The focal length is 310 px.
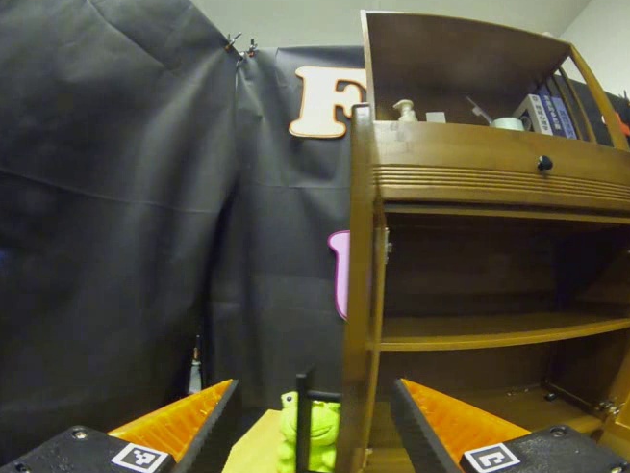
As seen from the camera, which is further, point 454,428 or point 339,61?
point 339,61

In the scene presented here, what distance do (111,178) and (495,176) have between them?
1.865 ft

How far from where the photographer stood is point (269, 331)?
72.1 centimetres

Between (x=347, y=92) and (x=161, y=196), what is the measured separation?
2.062 feet

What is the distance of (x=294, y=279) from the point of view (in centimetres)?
73.9

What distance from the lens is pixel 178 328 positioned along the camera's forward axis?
1.713 feet

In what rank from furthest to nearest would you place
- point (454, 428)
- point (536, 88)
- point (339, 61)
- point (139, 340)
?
point (339, 61)
point (536, 88)
point (139, 340)
point (454, 428)

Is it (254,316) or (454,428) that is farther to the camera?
(254,316)

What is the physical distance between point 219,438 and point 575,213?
0.516 meters

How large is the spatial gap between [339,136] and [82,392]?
0.858 meters

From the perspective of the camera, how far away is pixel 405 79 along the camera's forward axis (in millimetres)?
721

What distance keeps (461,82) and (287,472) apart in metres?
1.118

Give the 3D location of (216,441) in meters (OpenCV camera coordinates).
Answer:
(-0.039, 0.090, 0.090)

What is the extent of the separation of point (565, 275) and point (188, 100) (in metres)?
1.009

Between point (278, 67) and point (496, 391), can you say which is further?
point (278, 67)

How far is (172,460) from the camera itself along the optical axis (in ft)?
0.196

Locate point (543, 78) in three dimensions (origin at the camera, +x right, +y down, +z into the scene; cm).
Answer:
(62.7, -50.3, 56.1)

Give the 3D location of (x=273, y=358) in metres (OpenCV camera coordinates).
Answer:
(-0.105, 0.347, 0.711)

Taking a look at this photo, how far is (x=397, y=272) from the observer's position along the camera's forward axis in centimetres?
71.8

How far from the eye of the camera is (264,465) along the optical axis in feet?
1.429

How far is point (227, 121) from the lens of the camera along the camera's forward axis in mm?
701

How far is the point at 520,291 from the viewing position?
630 millimetres

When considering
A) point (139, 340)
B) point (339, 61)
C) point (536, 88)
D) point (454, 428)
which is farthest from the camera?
point (339, 61)
